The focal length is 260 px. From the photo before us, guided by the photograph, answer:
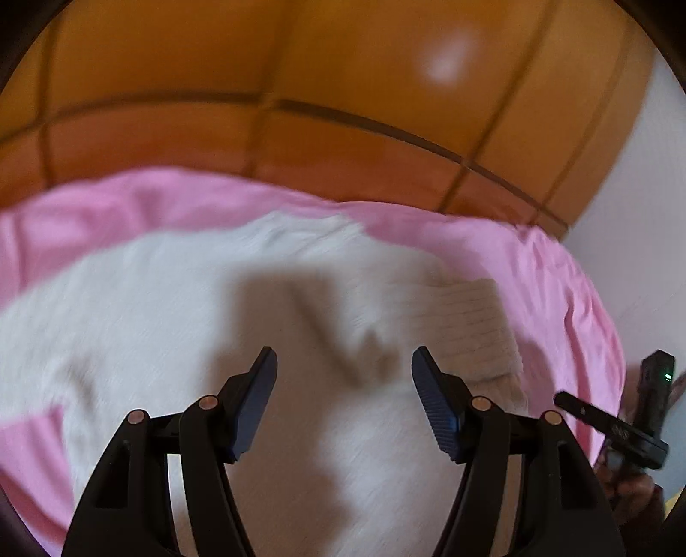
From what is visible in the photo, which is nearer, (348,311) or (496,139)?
(348,311)

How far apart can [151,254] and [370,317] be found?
0.224 meters

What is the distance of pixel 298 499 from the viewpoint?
0.127m

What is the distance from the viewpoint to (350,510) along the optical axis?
5.07 inches

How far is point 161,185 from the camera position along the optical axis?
0.286m

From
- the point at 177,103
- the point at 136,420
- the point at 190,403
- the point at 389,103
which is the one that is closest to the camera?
the point at 136,420

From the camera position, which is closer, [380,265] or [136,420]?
[136,420]

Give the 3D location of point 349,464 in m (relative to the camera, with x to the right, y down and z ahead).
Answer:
(0.006, 0.121, 0.152)

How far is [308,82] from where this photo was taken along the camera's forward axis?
263 millimetres

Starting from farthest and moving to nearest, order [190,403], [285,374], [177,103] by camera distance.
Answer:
1. [177,103]
2. [285,374]
3. [190,403]

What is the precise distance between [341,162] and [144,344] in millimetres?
361

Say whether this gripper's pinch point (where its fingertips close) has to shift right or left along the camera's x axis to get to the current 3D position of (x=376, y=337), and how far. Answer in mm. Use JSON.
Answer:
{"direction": "right", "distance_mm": 32}

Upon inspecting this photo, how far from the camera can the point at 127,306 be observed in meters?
0.169

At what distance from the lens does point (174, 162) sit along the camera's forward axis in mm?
294

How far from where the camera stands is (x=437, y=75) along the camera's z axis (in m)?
0.275

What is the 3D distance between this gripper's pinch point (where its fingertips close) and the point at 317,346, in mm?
81

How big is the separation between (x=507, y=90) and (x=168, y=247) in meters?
0.559

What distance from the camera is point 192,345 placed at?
0.173 metres

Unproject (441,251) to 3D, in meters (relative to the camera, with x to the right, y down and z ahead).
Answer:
(0.168, -0.061, 0.416)

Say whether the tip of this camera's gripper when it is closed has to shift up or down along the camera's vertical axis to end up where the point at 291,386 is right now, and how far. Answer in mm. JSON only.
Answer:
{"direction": "down", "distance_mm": 36}

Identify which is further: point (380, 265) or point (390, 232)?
point (390, 232)

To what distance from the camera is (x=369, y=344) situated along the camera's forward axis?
0.223 m

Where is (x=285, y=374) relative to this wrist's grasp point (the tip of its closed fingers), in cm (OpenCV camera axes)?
(-4.0, 2.9, 5.5)

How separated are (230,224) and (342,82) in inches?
9.57

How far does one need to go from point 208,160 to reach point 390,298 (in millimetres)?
313

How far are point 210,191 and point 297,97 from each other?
0.175 m

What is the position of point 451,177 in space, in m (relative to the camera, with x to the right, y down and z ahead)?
(0.217, -0.217, 0.452)
